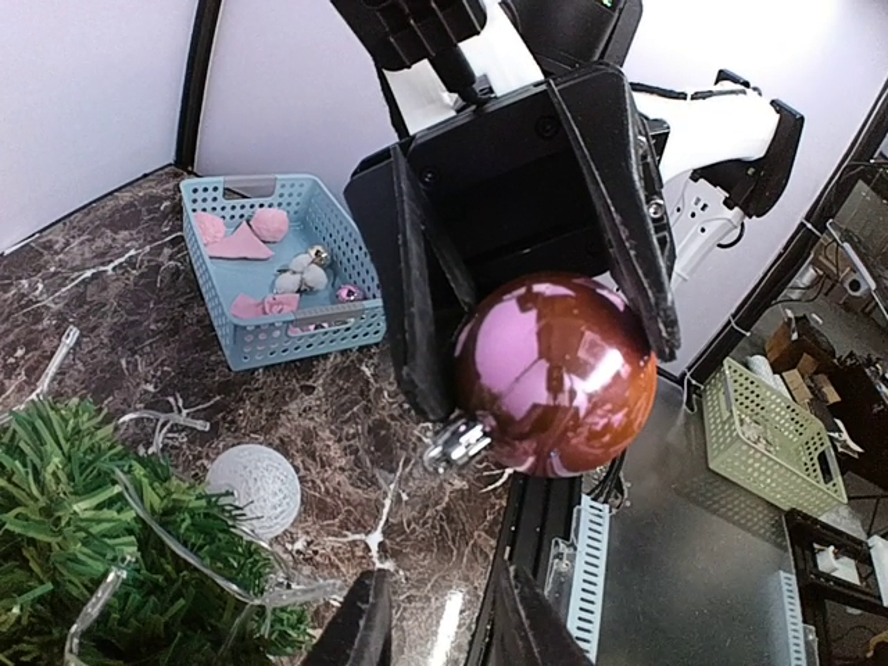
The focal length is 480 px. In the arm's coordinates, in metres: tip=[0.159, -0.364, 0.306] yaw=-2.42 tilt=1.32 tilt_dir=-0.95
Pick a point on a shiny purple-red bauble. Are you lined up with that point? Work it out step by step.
Shiny purple-red bauble: pixel (555, 375)
Where the gripper would land, going straight down: below the picture
Gap right in the picture ~ 0.008 m
Gap up in the picture ~ 0.027 m
Picture right, in the arm's axes = (cos(yaw), sin(yaw)) = (cos(-2.42), sin(-2.42)) = (-0.751, -0.661)
Picture up, in the arm's axes = (-sin(yaw), cos(yaw)) = (0.661, -0.751)
Move = gap right * picture right + gap up * picture up = 0.008 * (-0.751, -0.661) + 0.027 * (0.661, -0.751) = (0.012, -0.026) m
Goal = tip + move = (0.159, -0.364) + (0.012, -0.026) = (0.171, -0.390) m
Distance to move = sqrt(0.012**2 + (-0.026)**2) = 0.029 m
Lined up (within 0.02 m)? 0.029 >= 0.02, so no
